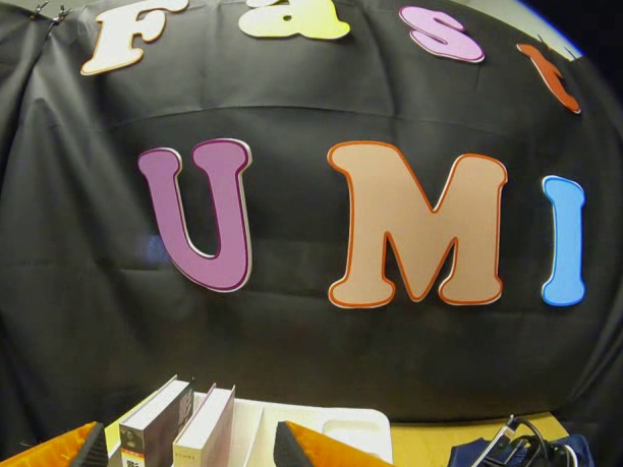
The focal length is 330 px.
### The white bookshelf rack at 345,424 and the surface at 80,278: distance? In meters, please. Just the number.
0.600

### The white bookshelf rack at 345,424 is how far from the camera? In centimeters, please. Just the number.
37.9

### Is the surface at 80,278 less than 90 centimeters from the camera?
Yes

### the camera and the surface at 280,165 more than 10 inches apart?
Yes

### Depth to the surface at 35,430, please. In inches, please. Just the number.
17.3

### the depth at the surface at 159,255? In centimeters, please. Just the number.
58.6

